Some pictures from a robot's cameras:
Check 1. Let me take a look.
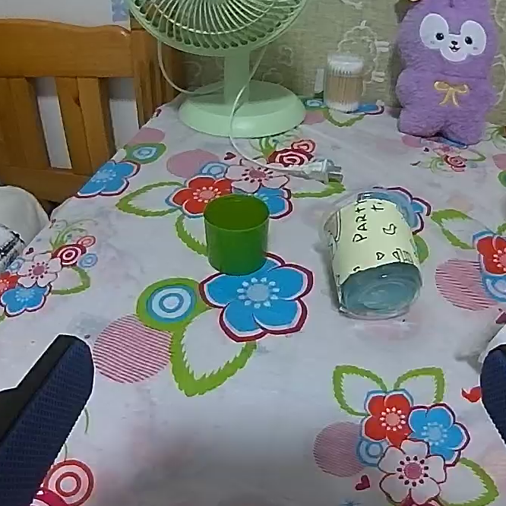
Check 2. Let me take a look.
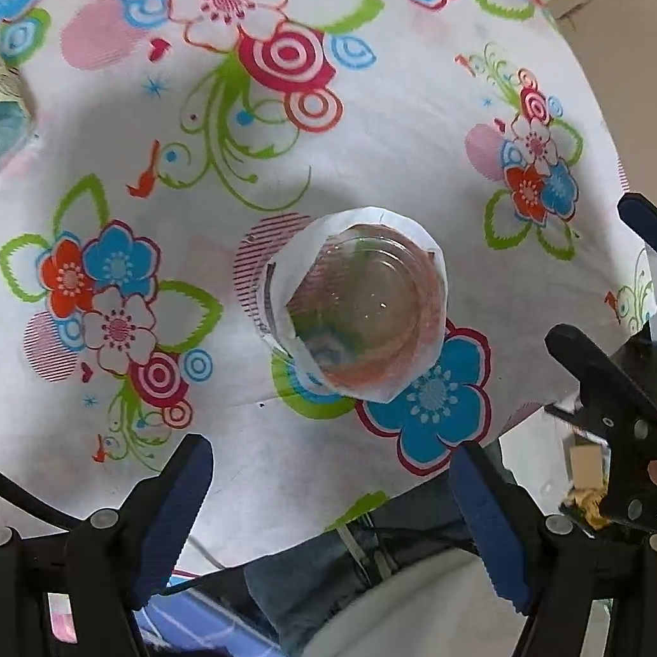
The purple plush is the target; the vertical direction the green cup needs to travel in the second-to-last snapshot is up.
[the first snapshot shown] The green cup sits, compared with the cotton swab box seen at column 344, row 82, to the left in the photo.
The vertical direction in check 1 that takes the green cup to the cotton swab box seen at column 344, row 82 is up.
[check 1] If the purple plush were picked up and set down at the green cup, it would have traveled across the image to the left.
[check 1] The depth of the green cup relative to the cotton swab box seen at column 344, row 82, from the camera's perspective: closer.
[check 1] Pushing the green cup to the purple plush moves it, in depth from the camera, farther
